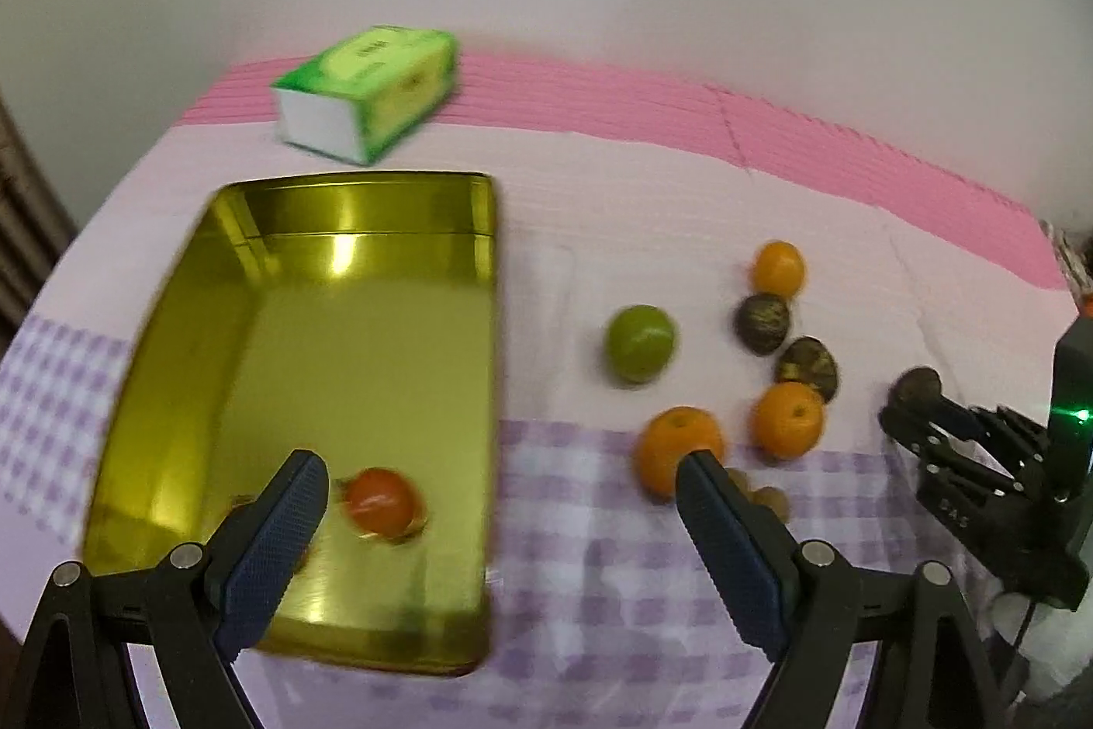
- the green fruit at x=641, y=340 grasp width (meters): 0.033
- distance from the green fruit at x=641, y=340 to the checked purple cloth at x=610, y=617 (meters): 0.126
